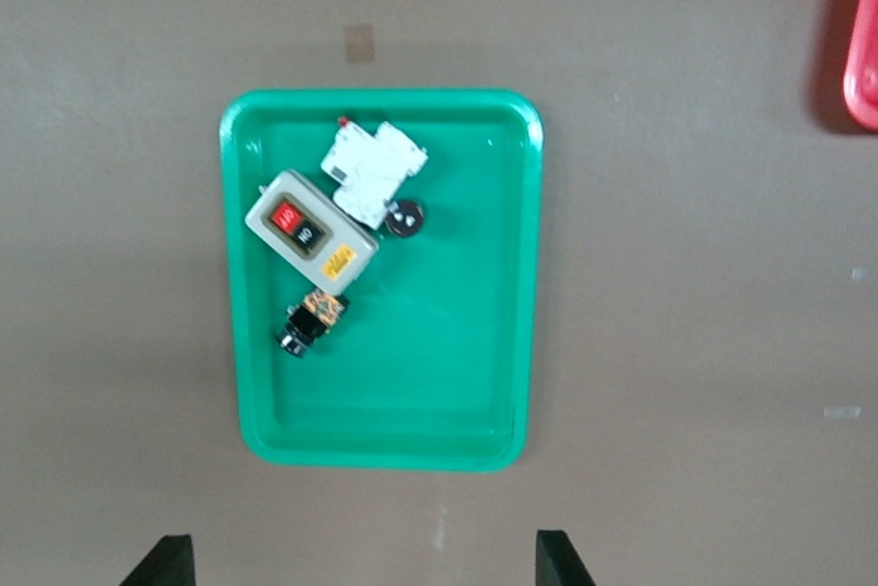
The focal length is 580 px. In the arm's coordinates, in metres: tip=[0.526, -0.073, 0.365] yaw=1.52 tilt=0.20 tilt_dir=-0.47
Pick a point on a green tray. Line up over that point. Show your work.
Green tray: at (418, 381)
Going straight down, the gripper lands at: (427, 282)
Gap right in the image ≈ -0.009 m
Gap up in the image ≈ -0.094 m
Image right, in the arm's axes = (cos(yaw), sin(yaw)) = (cos(1.52), sin(1.52)) = (0.051, 0.999)
Image up, in the arm's axes = (-sin(yaw), cos(yaw)) = (-0.999, 0.051)
Move = gap right × image right + gap up × image up = -0.009 × (0.051, 0.999) + (-0.094) × (-0.999, 0.051) = (0.093, -0.014) m
New position = tip + move = (0.526, -0.073) + (0.093, -0.014) = (0.619, -0.087) m
Distance to move = √(0.093² + (-0.014)²) = 0.094 m
Lined up before moving (within 0.02 m)? 0.094 ≥ 0.02, so no
